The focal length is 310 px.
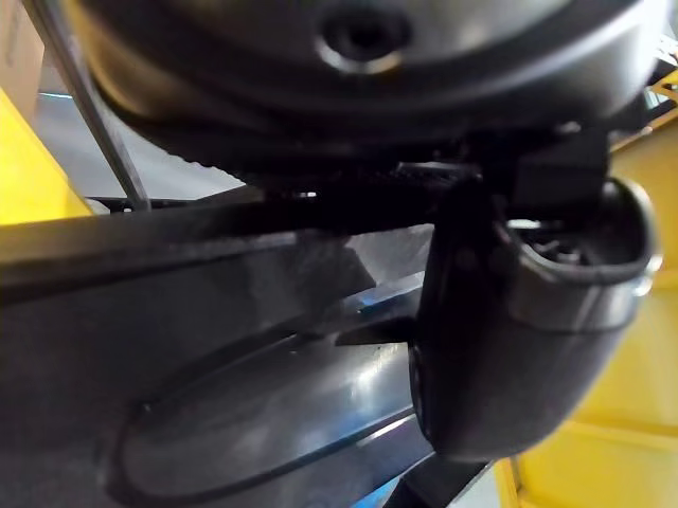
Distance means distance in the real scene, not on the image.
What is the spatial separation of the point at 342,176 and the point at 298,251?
0.02 m

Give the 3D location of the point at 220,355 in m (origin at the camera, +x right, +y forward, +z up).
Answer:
(-0.032, 0.077, -0.020)

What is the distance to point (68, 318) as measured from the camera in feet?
0.20

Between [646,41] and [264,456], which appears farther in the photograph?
[264,456]

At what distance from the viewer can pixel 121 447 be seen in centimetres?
7.5

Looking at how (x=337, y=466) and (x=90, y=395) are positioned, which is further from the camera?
(x=337, y=466)

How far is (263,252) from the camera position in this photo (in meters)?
0.07

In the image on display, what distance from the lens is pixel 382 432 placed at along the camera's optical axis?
12.0 cm

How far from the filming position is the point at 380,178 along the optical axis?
0.223 ft

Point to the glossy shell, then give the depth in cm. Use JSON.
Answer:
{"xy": [212, 349], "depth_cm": 7.5}

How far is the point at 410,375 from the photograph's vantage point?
3.56 inches

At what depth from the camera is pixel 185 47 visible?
0.148 feet

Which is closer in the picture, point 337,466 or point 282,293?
point 282,293

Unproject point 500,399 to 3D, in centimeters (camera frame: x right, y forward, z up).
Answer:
(3.1, 6.8, -2.8)

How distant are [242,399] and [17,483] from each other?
5.0 cm

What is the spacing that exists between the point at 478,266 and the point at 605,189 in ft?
0.08

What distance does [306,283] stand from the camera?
7.7cm

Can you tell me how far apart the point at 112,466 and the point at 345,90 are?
9.9 cm
